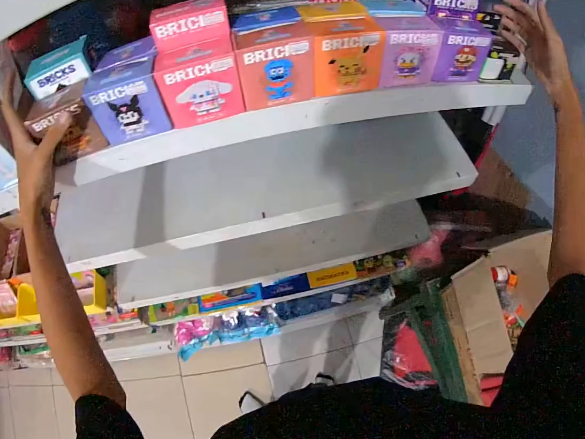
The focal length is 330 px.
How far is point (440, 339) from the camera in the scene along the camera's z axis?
1000mm

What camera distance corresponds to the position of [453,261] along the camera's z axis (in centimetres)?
102.2

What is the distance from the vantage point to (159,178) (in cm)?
61.8

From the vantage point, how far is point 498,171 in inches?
38.16

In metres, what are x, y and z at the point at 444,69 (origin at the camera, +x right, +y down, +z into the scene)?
(0.193, -0.190, 0.356)

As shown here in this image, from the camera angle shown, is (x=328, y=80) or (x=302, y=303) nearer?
(x=328, y=80)

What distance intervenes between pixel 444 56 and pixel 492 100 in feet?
0.392

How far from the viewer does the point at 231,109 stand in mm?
340

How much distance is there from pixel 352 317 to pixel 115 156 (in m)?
1.230

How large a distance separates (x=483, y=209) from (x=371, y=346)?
77.9 centimetres

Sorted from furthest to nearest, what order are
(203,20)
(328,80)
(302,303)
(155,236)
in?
(302,303) > (155,236) > (328,80) > (203,20)

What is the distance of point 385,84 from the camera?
1.191 feet

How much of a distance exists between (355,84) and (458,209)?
82.2 cm

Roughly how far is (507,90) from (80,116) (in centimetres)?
56.0

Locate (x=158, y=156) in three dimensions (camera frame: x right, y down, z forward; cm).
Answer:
(-15.7, -7.5, 36.2)

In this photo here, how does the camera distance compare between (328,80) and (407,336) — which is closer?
(328,80)

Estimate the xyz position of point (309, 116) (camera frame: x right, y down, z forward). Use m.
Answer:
(0.020, -0.121, 0.373)

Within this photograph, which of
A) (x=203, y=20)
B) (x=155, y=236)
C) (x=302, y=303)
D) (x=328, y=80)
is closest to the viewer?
(x=203, y=20)

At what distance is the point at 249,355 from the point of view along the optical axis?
1.346 m

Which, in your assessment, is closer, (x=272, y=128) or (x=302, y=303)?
(x=272, y=128)

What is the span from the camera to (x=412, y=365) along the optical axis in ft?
4.186

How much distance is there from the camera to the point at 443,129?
65.0 cm

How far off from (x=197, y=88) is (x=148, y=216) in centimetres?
35.5
